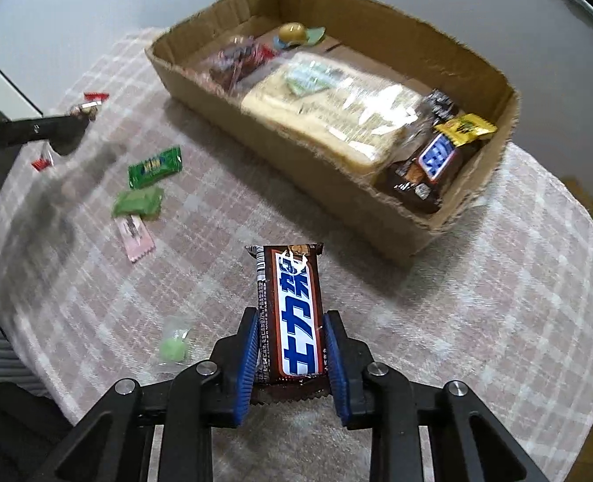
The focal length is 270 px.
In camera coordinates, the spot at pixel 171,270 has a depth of 16 cm.
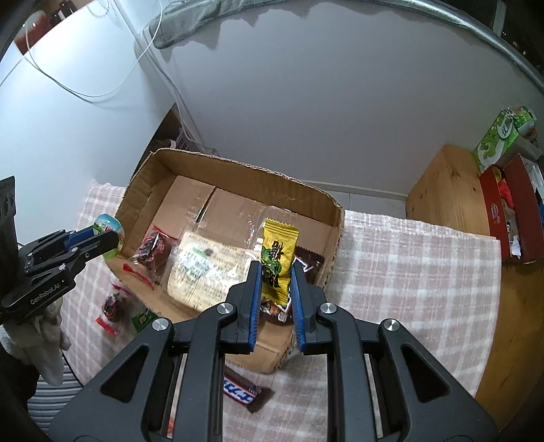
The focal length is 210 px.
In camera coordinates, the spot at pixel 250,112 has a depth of 63 cm.
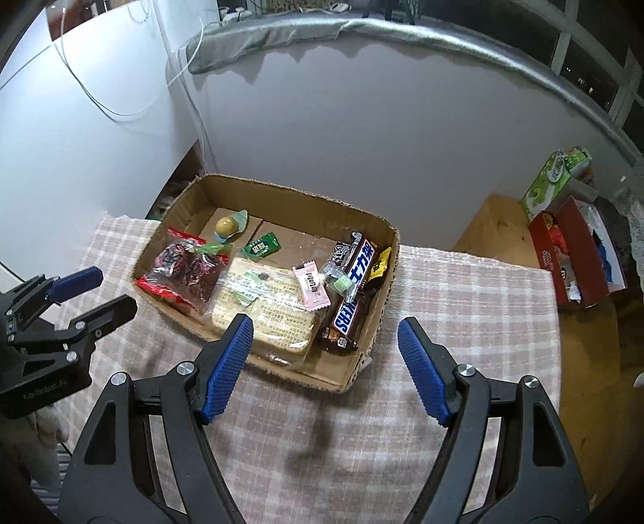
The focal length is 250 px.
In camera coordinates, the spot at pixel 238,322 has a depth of 10 cm.
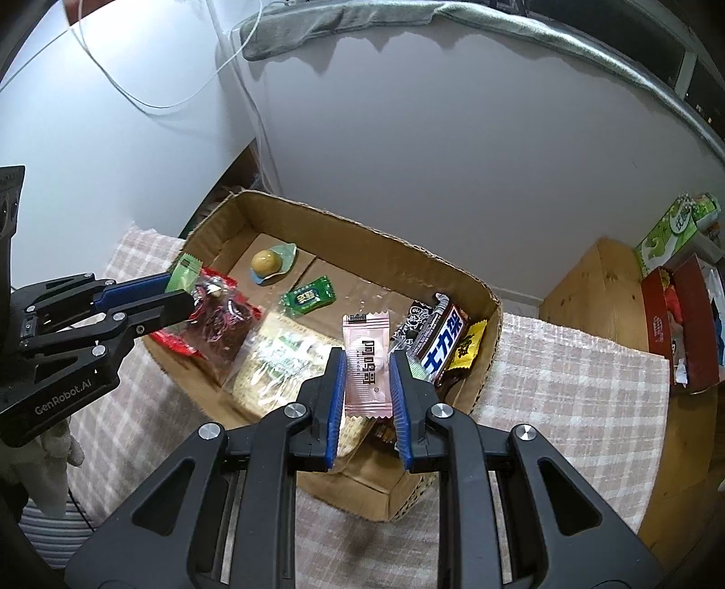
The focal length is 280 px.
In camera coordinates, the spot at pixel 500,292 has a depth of 91 cm.
